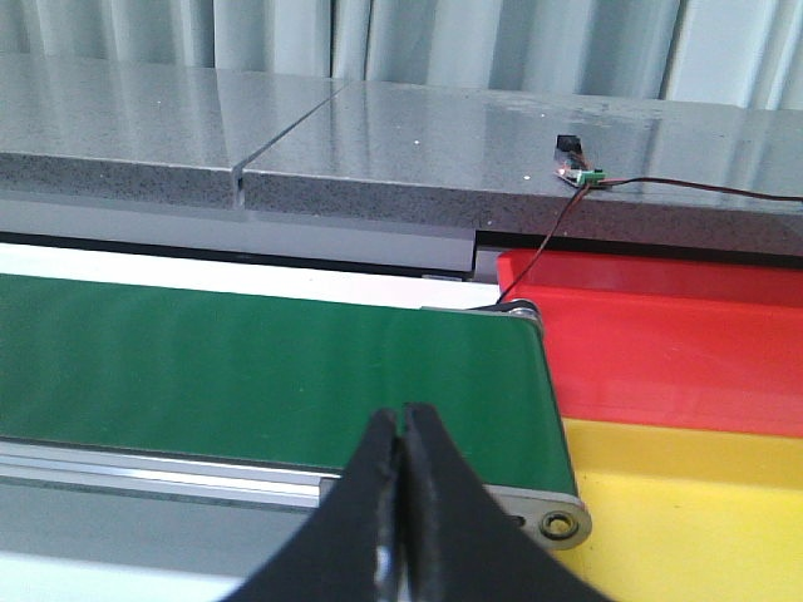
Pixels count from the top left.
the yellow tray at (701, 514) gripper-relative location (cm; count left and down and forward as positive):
[-16.3, 16.7, 18.0]
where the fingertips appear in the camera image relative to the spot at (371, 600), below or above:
above
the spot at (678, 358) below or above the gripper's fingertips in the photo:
above
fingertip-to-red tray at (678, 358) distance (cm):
43.6
